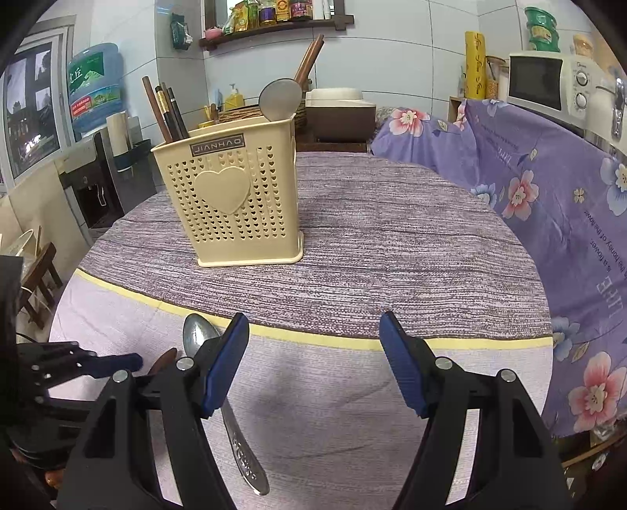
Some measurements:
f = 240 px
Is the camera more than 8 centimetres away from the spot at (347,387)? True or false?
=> True.
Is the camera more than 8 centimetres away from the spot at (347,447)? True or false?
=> True.
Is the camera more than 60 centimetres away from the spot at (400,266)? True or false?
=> False.
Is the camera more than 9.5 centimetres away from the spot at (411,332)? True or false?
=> True.
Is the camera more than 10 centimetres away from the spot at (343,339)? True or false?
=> True.
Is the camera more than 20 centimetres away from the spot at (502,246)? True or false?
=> True.
